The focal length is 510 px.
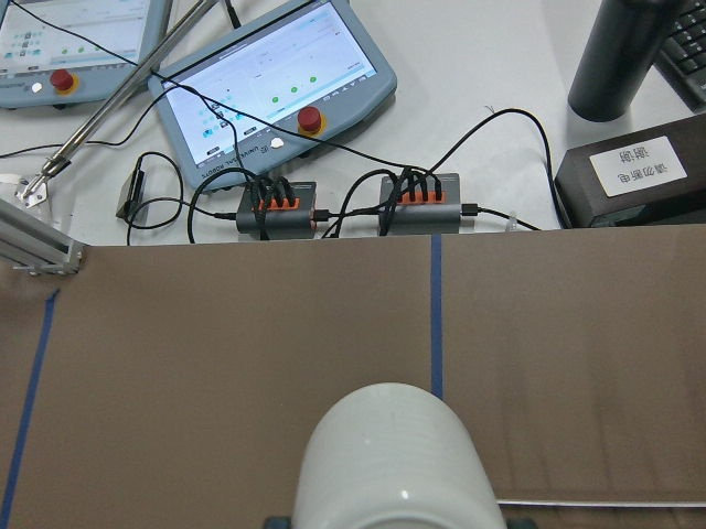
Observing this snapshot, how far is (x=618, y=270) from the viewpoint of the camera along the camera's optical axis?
0.452m

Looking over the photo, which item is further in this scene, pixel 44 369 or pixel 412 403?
pixel 44 369

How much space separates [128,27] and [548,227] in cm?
66.0

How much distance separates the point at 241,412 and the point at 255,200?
220mm

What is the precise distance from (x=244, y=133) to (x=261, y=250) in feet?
0.704

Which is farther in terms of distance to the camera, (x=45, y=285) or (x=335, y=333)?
(x=45, y=285)

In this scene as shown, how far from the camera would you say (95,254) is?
0.542m

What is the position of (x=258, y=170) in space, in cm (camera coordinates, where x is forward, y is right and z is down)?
(63.1, -11.8, -11.5)

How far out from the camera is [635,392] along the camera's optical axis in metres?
0.418

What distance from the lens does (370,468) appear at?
0.143 metres

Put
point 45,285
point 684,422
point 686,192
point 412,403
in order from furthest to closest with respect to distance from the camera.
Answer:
point 45,285
point 686,192
point 684,422
point 412,403

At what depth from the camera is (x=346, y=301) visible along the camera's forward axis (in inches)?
19.03

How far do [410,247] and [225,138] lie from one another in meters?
0.315

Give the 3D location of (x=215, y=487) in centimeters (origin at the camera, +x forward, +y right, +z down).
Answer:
(44.7, -12.2, 19.8)

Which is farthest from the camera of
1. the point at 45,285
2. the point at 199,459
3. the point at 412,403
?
the point at 45,285

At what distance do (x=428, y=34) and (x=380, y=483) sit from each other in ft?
2.223

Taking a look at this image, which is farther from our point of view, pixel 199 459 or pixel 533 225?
pixel 533 225

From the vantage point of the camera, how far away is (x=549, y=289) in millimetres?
456

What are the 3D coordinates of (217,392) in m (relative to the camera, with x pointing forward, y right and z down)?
(0.475, -0.127, 0.121)

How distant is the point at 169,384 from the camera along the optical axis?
48.5cm

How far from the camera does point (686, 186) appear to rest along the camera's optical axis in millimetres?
502

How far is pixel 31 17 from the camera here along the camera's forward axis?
2.626 ft

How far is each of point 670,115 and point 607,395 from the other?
0.373 meters
